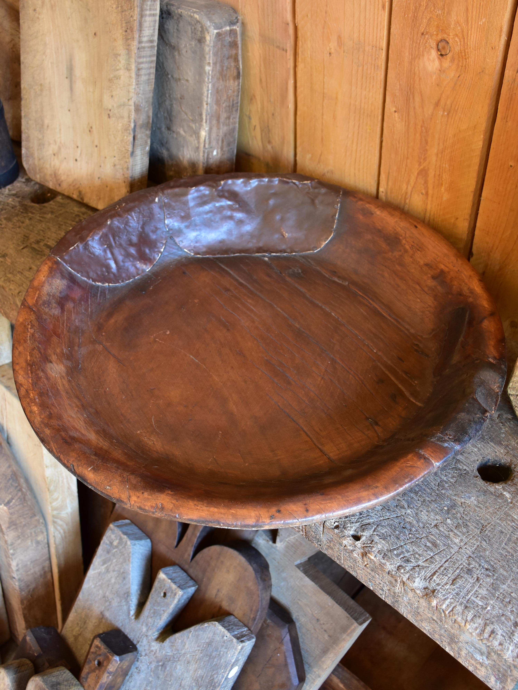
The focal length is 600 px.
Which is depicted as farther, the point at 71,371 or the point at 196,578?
the point at 196,578

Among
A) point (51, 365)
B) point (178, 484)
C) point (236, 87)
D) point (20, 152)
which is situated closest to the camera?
point (178, 484)

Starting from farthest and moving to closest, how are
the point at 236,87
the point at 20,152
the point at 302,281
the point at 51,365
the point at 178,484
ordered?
1. the point at 20,152
2. the point at 236,87
3. the point at 302,281
4. the point at 51,365
5. the point at 178,484

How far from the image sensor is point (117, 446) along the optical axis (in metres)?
0.62

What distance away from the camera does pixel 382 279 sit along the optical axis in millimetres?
862

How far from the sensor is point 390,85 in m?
0.85

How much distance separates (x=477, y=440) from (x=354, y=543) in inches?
8.7

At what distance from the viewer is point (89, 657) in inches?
39.6

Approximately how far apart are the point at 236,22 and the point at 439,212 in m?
0.46

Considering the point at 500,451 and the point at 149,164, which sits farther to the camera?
the point at 149,164

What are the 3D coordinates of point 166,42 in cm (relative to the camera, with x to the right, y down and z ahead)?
(-16, -52, 103)

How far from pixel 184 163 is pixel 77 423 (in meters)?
0.64

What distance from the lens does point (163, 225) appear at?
3.01 feet

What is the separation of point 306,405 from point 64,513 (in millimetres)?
755

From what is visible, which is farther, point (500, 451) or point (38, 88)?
point (38, 88)

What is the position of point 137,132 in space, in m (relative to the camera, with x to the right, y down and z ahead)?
(-0.21, -0.38, 1.05)

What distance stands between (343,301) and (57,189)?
740 millimetres

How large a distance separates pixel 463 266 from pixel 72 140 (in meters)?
0.80

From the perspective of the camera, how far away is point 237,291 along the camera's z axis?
87cm

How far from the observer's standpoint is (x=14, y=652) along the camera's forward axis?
1366 mm

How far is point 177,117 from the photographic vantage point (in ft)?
3.54

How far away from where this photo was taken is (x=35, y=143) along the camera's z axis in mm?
1246

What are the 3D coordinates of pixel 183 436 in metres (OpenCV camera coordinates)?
(-0.08, 0.10, 0.66)
